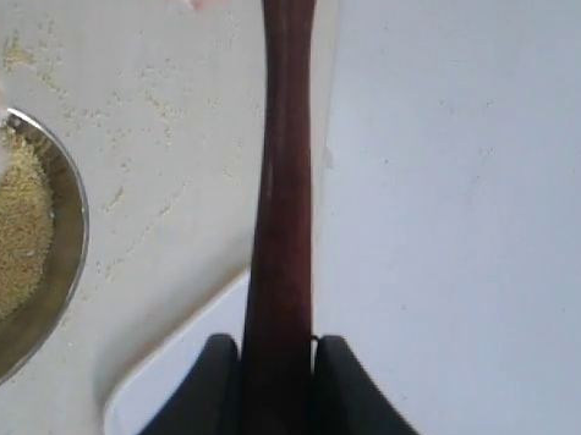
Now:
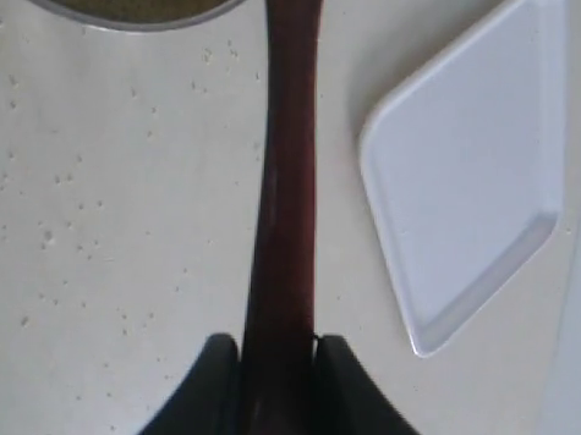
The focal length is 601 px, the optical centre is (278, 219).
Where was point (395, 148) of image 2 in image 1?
[138, 406]
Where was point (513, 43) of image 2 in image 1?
[233, 310]
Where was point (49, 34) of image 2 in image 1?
out of view
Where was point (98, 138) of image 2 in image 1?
out of view
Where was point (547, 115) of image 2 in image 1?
hidden
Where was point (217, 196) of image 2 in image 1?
out of view
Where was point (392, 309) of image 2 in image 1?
out of view
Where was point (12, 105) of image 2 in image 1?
out of view
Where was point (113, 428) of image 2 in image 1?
out of view
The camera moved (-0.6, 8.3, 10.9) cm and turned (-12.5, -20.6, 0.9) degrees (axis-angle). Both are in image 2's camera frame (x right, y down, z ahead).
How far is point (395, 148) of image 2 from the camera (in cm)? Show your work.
Match in image 1: (138, 406)
Lens distortion: small
Corrected for the turn = (138, 406) rotated by (12.5, 20.6, -0.9) degrees = (361, 267)
Shift in y = 267 - 148 = 119 px
Pixels from centre = 267 - 219 = 48 px
Depth = (focal length * move down - pixels from centre * move ahead) / shift = (601 * 8.3 - 48 * 10.9) / 119 = (4988.3 - 523.2) / 119 = 4465.1 / 119 = 37.5 cm
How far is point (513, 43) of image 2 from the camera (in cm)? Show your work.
Match in image 1: (233, 310)
Lens distortion: small
Corrected for the turn = (233, 310) rotated by (12.5, 20.6, -0.9) degrees = (455, 177)
Shift in y = 177 - 43 = 134 px
Pixels from centre = 177 - 219 = -42 px
Depth = (focal length * move down - pixels from centre * move ahead) / shift = (601 * 8.3 - (-42) * 10.9) / 134 = (4988.3 - (-457.8)) / 134 = 5446.1 / 134 = 40.6 cm
